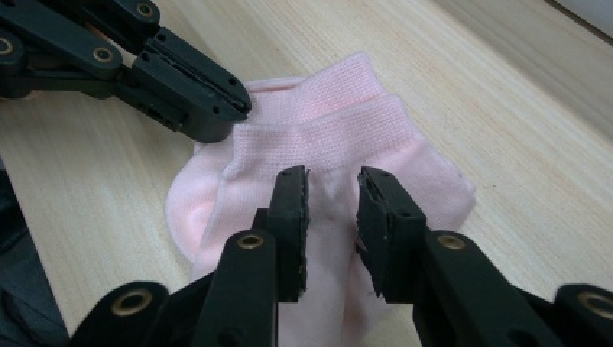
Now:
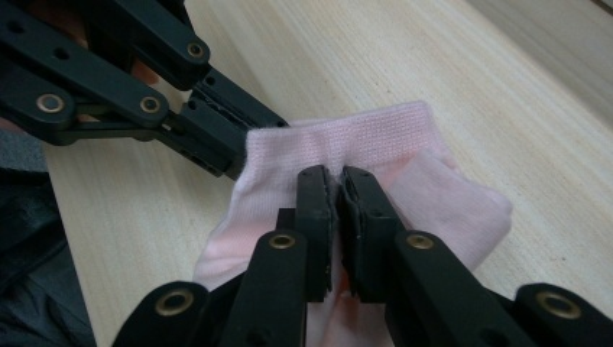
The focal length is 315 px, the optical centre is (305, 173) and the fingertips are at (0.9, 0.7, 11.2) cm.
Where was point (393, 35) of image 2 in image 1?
[337, 7]
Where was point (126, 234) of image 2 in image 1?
[88, 204]
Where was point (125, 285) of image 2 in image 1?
[93, 264]
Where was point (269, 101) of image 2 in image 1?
[221, 63]
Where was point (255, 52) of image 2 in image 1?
[207, 25]
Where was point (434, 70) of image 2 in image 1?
[375, 35]
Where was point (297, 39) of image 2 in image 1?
[248, 14]
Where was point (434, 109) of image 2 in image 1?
[377, 69]
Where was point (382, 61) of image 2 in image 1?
[328, 30]
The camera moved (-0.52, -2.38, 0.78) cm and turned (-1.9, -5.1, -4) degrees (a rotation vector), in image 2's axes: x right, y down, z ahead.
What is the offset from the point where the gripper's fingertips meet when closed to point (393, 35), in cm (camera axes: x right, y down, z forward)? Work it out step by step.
Match in image 1: (337, 7)
Lens distortion: small
Corrected for the turn = (337, 7) rotated by (1.9, 5.1, 4) degrees = (379, -5)
Disparity in y = -5 - 35 = -40 px
Pixels from centre = -5 - 173 = -178 px
Depth = (focal length · move down - pixels from centre · move ahead) / disparity = (315 · (-2.38) - (-178) · 0.78) / (-40) = (-749.7 - (-138.84)) / (-40) = -610.86 / (-40) = 15.3 cm
Right of the camera = (x - centre x) · depth / focal length = (393 - 305) · 15.3 / 315 = 4.3 cm
Down from the camera = (y - centre y) · depth / focal length = (35 - 173) · 15.3 / 315 = -6.7 cm
Offset = (right, down, depth) - fingertips = (4.3, -6.7, 15.3) - (0.9, 0.7, 11.2) = (3.4, -7.4, 4.1) cm
Is that point where the fingertips would close? no
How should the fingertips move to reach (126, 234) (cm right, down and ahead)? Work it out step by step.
Match in image 1: (88, 204)
Lens distortion: small
Corrected for the turn = (88, 204) rotated by (1.9, 5.1, 4) degrees = (126, 179)
Disparity in y = 179 - 234 = -55 px
Pixels from centre = 179 - 173 = 6 px
Depth = (focal length · move down - pixels from centre · move ahead) / disparity = (315 · (-2.38) - 6 · 0.78) / (-55) = (-749.7 - 4.68) / (-55) = -754.38 / (-55) = 13.7 cm
Right of the camera = (x - centre x) · depth / focal length = (126 - 305) · 13.7 / 315 = -7.8 cm
Down from the camera = (y - centre y) · depth / focal length = (234 - 173) · 13.7 / 315 = 2.7 cm
Offset = (right, down, depth) - fingertips = (-7.8, 2.7, 13.7) - (0.9, 0.7, 11.2) = (-8.7, 2.0, 2.5) cm
Is that point where the fingertips would close? no
